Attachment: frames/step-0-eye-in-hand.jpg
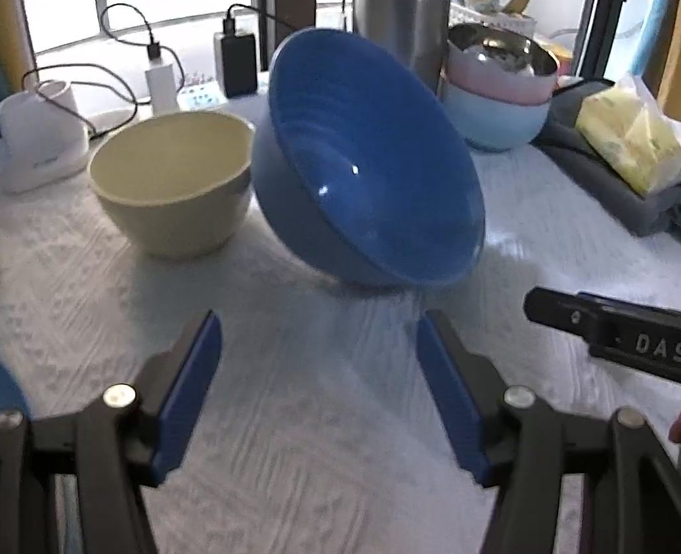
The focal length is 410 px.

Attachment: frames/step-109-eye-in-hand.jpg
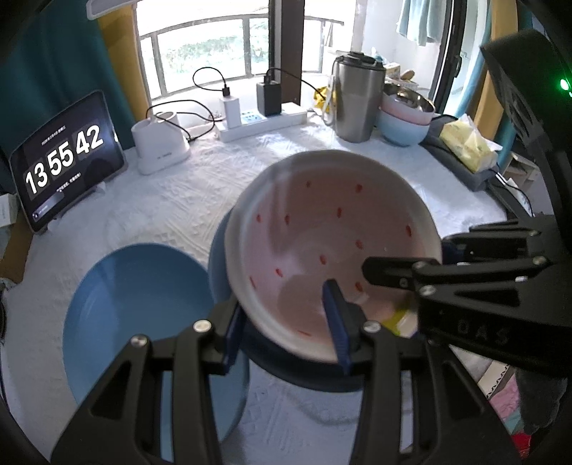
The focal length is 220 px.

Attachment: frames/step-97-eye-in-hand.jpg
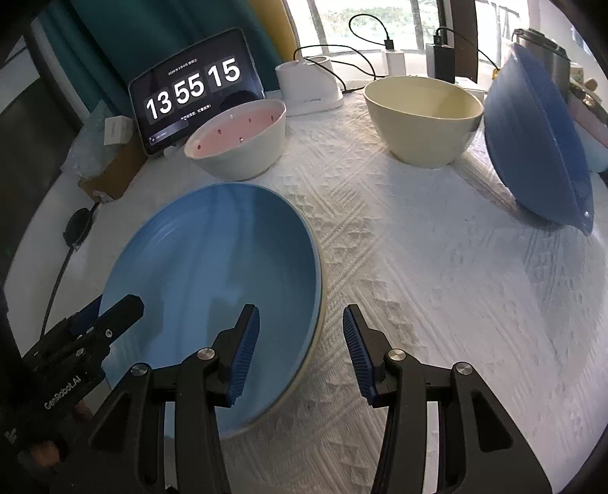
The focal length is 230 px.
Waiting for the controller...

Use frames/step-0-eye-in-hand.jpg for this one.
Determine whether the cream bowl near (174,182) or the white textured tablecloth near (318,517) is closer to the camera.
the white textured tablecloth

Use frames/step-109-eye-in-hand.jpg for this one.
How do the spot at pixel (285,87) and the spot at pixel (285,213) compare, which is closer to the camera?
the spot at pixel (285,213)

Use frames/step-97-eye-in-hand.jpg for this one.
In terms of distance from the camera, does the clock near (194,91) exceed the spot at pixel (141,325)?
yes

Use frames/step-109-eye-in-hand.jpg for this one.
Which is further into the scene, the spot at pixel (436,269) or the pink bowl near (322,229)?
the pink bowl near (322,229)

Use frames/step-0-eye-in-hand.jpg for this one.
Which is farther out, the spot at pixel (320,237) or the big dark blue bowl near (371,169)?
the big dark blue bowl near (371,169)

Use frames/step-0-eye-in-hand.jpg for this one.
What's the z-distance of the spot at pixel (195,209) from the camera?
8.4 in

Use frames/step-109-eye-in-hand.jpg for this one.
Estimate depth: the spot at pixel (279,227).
5.7 in

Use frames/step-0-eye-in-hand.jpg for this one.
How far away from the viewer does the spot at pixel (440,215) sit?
10.3 in

